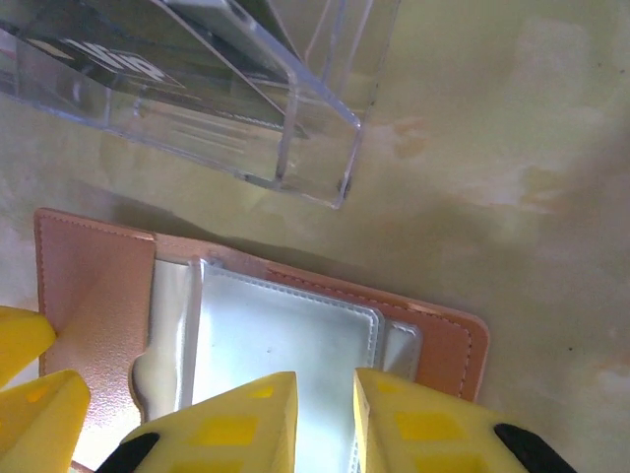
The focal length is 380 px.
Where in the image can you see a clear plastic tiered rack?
[296,129]

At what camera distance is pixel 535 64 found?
76 millimetres

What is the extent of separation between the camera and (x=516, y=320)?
0.274 feet

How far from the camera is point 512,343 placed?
0.084 metres

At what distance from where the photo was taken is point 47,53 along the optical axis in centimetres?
11.5

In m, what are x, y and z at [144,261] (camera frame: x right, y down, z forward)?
(-0.057, 0.008, 0.126)

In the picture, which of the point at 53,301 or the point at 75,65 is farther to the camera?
the point at 53,301

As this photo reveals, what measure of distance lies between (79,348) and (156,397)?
38mm

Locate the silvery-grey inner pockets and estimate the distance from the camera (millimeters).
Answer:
(286, 340), 104 millimeters

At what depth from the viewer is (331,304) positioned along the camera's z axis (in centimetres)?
9.7

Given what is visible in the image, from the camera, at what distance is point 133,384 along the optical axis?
0.451ft

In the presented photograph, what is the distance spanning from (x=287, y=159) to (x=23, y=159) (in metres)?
0.145

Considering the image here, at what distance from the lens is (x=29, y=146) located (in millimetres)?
171

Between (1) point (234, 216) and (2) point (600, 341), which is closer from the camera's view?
(2) point (600, 341)

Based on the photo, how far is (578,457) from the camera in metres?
0.081

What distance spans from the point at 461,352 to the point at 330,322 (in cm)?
3.2

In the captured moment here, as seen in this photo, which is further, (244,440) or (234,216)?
(234,216)

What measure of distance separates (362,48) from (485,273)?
61 mm

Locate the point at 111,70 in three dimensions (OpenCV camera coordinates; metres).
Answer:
(-0.058, -0.047, 0.107)
